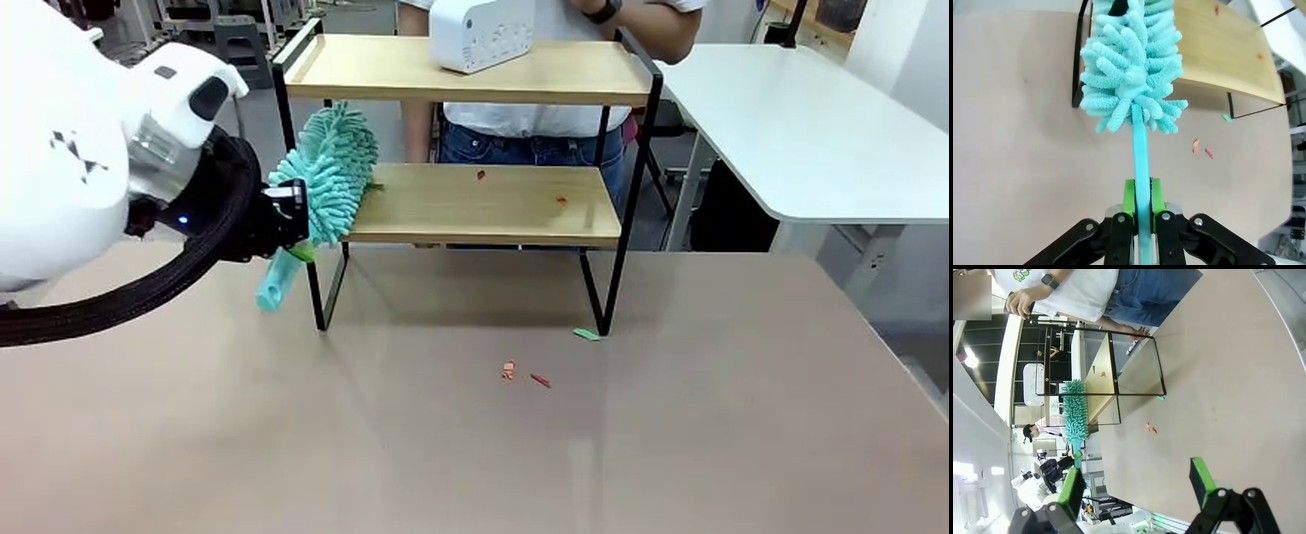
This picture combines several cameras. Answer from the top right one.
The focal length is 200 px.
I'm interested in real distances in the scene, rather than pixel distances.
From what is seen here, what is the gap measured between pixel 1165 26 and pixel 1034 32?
1.031 feet

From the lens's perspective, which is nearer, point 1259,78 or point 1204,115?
point 1259,78

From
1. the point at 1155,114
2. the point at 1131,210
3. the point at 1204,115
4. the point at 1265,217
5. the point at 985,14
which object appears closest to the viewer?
the point at 1131,210

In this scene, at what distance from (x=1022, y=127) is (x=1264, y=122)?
683 mm

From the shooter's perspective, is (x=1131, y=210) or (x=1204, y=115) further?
(x=1204, y=115)

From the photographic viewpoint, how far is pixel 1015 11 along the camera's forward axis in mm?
312

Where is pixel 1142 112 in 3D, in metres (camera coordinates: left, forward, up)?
(-0.009, 0.137, 0.016)

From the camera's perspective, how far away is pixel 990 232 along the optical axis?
258mm

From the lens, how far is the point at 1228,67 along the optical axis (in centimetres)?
27.7

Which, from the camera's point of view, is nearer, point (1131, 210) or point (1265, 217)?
point (1131, 210)

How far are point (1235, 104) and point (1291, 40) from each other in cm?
100.0

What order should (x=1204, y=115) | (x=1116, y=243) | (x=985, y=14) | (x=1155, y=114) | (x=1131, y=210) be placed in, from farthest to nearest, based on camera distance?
(x=1204, y=115)
(x=985, y=14)
(x=1155, y=114)
(x=1131, y=210)
(x=1116, y=243)

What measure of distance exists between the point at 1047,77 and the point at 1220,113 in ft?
1.357

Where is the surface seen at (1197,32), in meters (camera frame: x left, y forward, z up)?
(-0.102, 0.262, 0.154)

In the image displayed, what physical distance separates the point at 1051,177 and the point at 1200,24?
349mm

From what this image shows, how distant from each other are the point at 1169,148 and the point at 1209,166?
0.401 ft

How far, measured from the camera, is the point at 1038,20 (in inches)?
13.02

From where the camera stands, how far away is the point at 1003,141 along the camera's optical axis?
0.290 m

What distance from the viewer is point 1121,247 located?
8.0 cm

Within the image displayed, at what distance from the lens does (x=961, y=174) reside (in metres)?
0.252

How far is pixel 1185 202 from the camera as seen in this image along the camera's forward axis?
407mm

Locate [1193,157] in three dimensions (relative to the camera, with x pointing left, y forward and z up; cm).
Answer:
(-14.1, 42.8, -4.9)

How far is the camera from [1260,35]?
353mm
